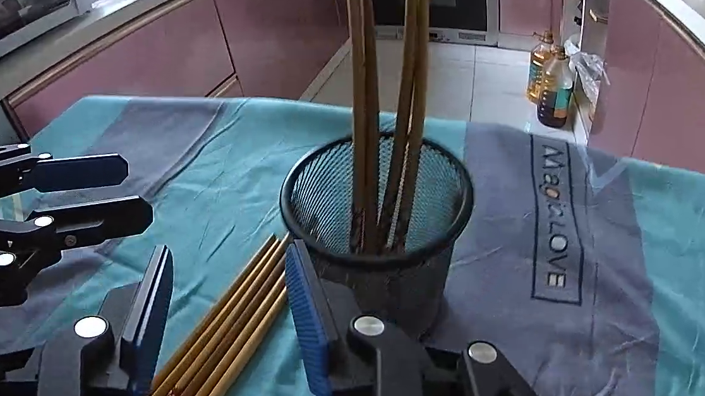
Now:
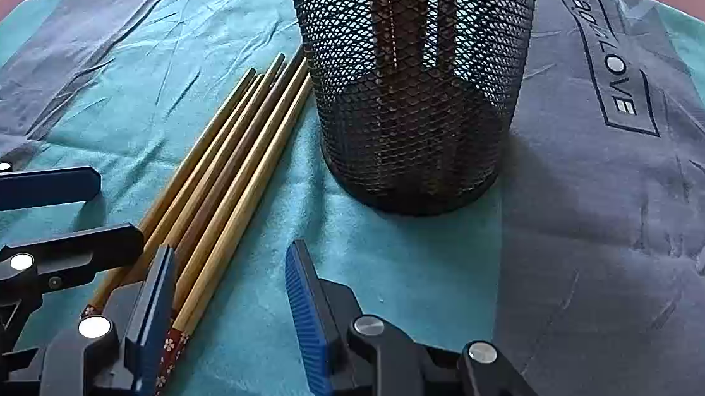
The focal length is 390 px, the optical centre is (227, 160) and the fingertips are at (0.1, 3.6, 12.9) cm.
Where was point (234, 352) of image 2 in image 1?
out of view
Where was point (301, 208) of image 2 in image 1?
[290, 345]
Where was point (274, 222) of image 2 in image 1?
[270, 353]
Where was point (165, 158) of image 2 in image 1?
[204, 295]
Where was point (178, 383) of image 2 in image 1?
out of view
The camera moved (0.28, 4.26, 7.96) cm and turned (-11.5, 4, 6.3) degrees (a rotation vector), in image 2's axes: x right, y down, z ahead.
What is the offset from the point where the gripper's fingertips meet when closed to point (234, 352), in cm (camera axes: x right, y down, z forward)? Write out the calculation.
Same point in image 1: out of view, so can't triangulate
Depth by eye ~ 11.6 cm
Right of the camera ~ 0.2 cm
Down from the camera ~ 6.3 cm
Offset = (right, down, depth) - fingertips = (0.2, 6.3, 11.6) - (0.1, 3.6, 12.9) = (0.1, 2.7, -1.3) cm
Between the fingers? no
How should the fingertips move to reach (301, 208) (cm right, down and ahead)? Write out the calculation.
Same point in image 1: (290, 345)
Lens distortion: too large to triangulate
Depth by eye ~ 14.4 cm
Right of the camera = (x - centre x) * depth / focal length = (301 - 227) * 14.4 / 390 = 2.7 cm
Down from the camera = (y - centre y) * depth / focal length = (208 - 160) * 14.4 / 390 = 1.8 cm
Offset = (right, down, depth) - fingertips = (2.7, 1.8, 14.4) - (0.1, 3.6, 12.9) = (2.6, -1.8, 1.5) cm
Between the fingers? no
